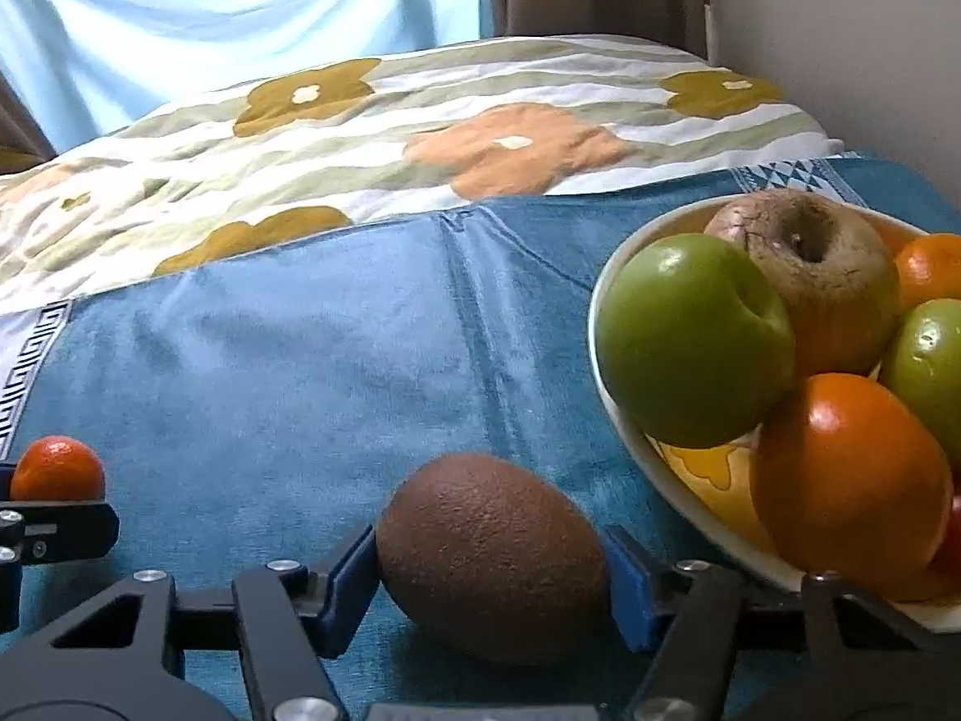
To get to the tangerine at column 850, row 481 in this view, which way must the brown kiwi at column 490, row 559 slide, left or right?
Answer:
Right
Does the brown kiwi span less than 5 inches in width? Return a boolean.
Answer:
True
